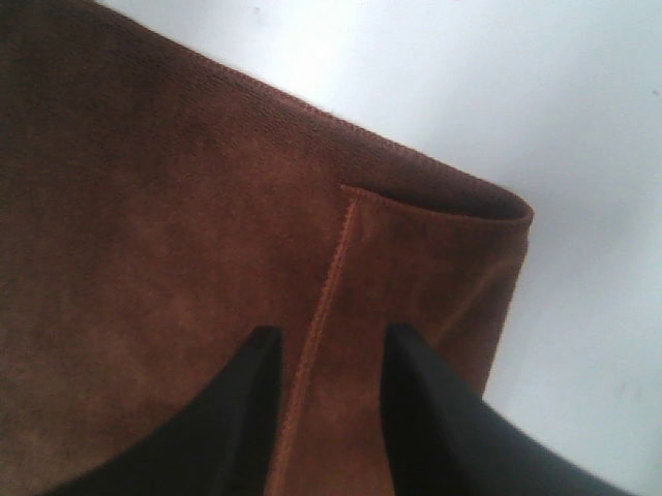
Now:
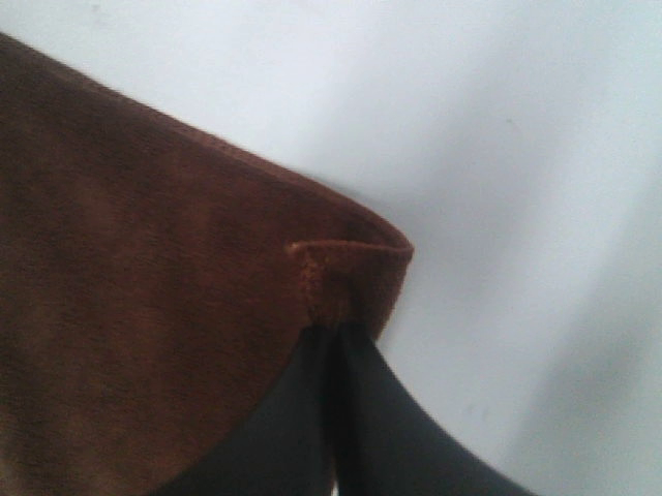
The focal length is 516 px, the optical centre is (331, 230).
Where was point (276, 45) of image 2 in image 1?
[423, 27]
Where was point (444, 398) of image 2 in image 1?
[588, 370]
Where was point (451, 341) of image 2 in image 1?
[597, 314]
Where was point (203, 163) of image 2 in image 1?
[353, 141]
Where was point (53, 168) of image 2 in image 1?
[226, 149]
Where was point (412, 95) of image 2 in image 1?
[558, 67]
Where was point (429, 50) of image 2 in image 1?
[577, 20]
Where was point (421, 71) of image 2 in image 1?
[568, 42]
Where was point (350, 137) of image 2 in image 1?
[493, 111]
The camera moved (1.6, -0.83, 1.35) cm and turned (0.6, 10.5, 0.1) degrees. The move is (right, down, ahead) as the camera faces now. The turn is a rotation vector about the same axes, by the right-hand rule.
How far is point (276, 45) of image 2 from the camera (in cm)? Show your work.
Match in image 1: (423, 27)
Lens distortion: small
Without the rotation = (423, 27) rotated by (-0.6, -10.5, -0.1) degrees = (327, 36)
Parallax in x = 327 - 276 = 51 px
Pixels from centre = 327 - 331 = -4 px
Depth = (focal length * move right - pixels from centre * move ahead) / parallax = (516 * 1.6 - (-4) * 1.35) / 51 = (825.6 - (-5.4)) / 51 = 831 / 51 = 16.3 cm
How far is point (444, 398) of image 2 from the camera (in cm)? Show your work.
Match in image 1: (588, 370)
Lens distortion: small
Without the rotation = (588, 370) rotated by (-0.6, -10.5, -0.1) degrees = (479, 366)
Parallax in x = 479 - 444 = 35 px
Pixels from centre = 479 - 331 = 148 px
Depth = (focal length * move right - pixels from centre * move ahead) / parallax = (516 * 1.6 - 148 * 1.35) / 35 = (825.6 - 199.8) / 35 = 625.8 / 35 = 17.9 cm
